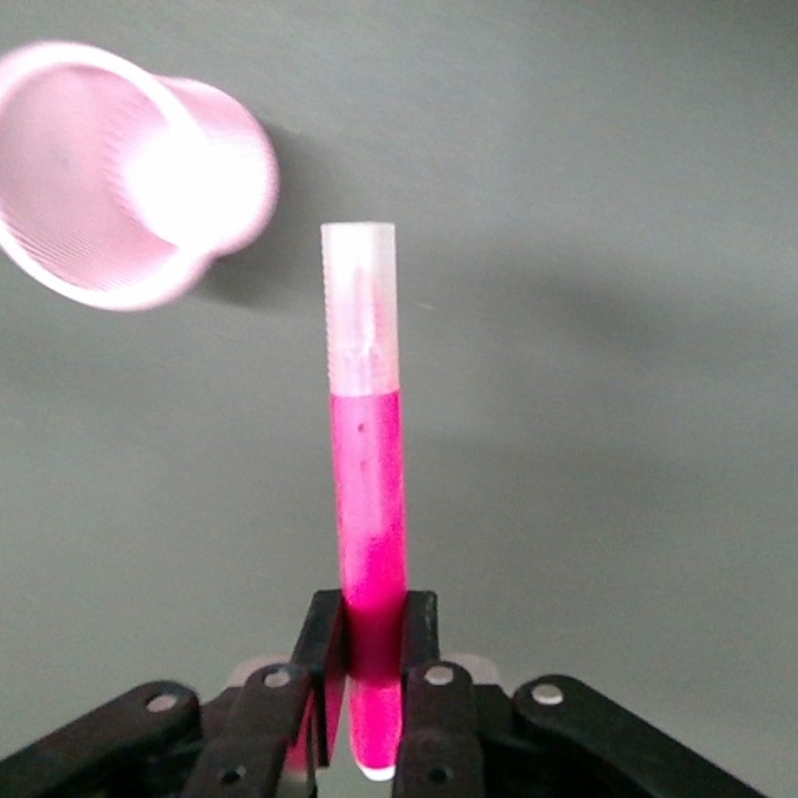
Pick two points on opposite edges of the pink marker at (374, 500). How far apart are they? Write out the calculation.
Real span ≈ 1.4 cm
Edges: (337, 502), (402, 499)
Span in the image = √((402 - 337)² + (502 - 499)²) = 65 px
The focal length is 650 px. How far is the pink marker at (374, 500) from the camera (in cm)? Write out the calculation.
Depth = focal length × real span / span in the image = 650 × 1.4 / 65 = 14.0 cm
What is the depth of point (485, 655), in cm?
43.6
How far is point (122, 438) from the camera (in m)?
0.387
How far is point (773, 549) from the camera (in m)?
0.390
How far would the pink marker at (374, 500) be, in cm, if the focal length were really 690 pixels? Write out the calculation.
Depth = focal length × real span / span in the image = 690 × 1.4 / 65 = 14.9 cm
